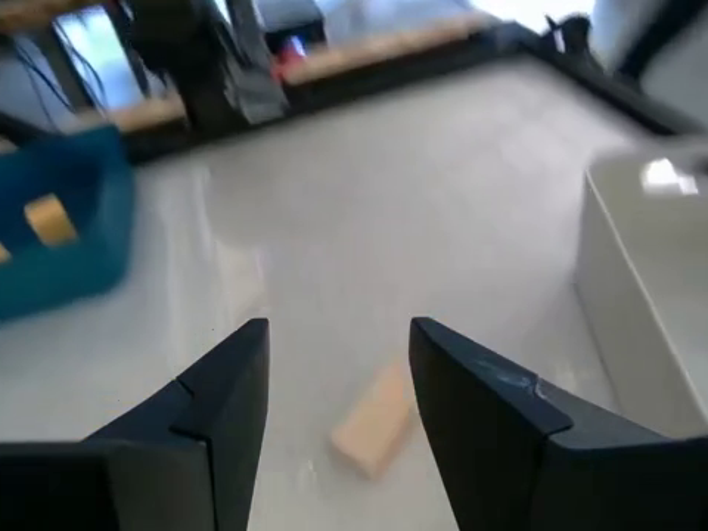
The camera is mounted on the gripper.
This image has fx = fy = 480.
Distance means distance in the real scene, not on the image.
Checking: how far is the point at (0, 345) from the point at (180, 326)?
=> Around 0.151 metres.
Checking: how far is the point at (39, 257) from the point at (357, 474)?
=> Around 0.269 metres.
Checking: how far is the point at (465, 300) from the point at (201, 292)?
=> Around 0.198 metres.
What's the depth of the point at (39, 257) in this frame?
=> Around 0.330 metres.
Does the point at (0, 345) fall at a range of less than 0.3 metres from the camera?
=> No.
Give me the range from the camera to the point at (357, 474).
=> Around 0.264 metres.
